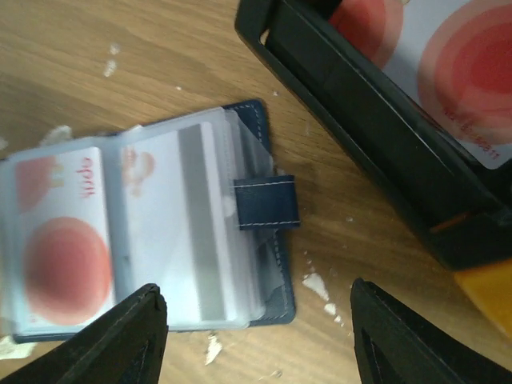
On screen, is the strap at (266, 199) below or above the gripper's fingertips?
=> Above
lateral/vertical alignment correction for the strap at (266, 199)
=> Right by 0.3 centimetres, then up by 1.2 centimetres
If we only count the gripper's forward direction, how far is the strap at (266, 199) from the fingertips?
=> Approximately 4.4 centimetres
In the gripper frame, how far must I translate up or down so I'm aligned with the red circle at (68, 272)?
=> Down by 3.1 centimetres
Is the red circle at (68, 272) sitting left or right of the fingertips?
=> Left
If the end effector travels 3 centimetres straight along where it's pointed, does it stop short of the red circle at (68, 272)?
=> Yep
